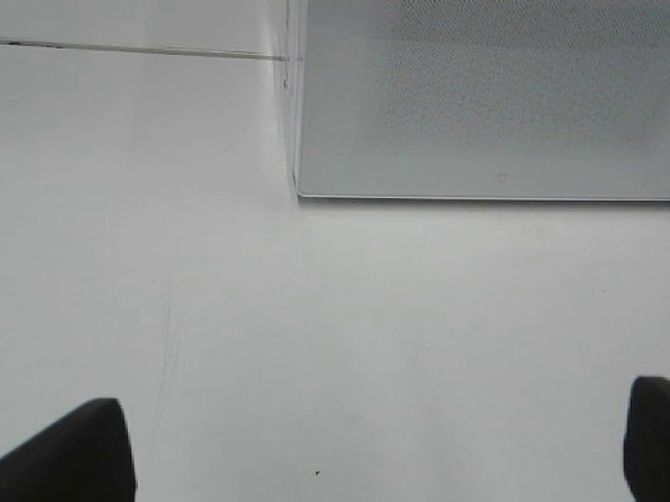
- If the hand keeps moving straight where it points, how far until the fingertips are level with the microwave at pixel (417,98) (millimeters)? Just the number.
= 365
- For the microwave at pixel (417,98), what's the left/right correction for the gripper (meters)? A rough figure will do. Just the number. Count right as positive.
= 0.03
